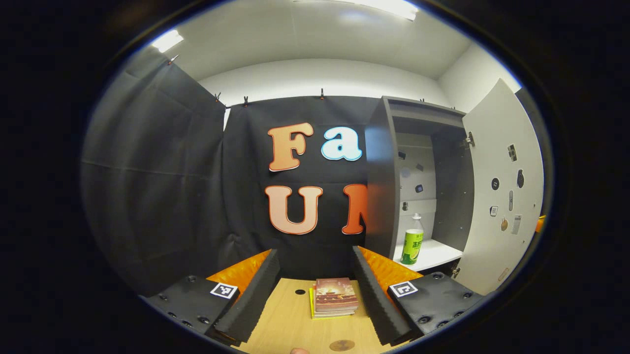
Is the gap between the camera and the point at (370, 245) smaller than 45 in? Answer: Yes.
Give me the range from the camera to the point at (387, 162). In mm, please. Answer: 452
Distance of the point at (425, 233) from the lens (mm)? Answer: 637
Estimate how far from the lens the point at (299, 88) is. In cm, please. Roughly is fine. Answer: 131
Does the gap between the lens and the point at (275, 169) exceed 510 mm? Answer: Yes.
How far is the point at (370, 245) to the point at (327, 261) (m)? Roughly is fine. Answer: 0.38
